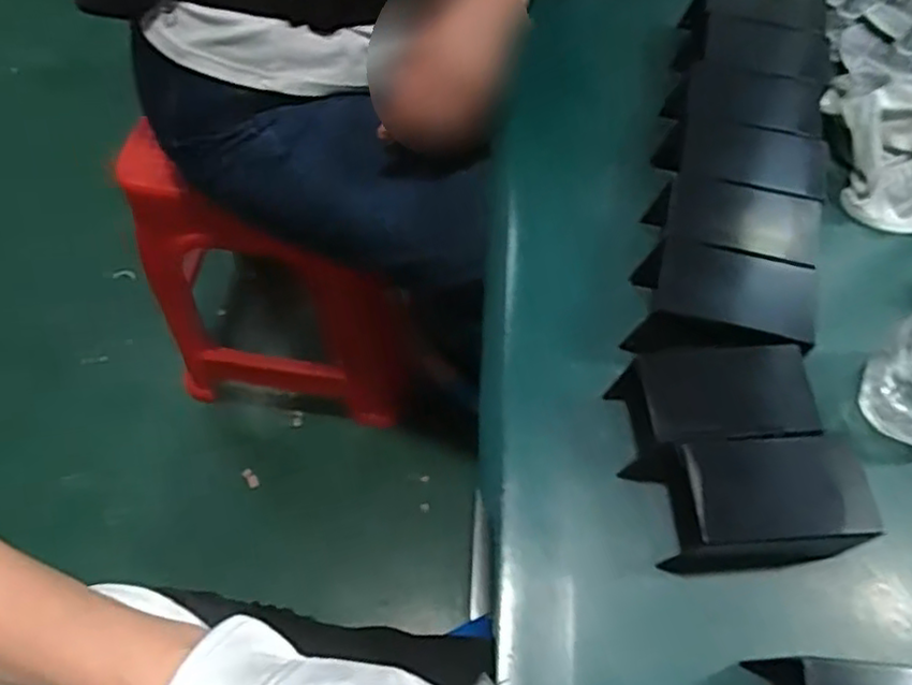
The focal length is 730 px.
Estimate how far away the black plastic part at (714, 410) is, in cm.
42.8
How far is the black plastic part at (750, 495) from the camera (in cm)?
40.3
